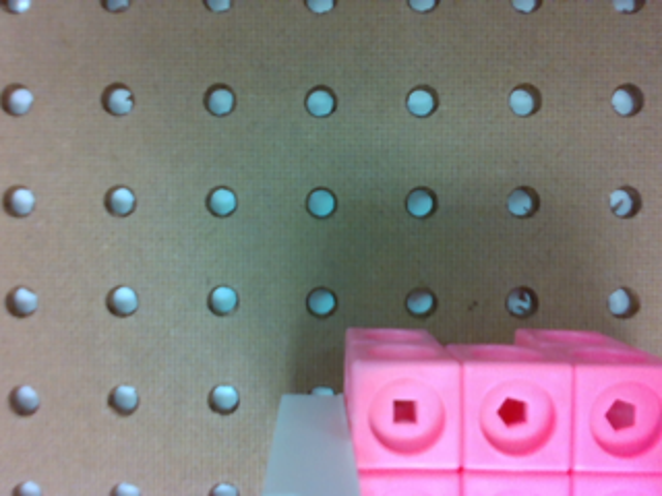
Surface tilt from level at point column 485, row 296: 0 deg
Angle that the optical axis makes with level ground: 87 deg
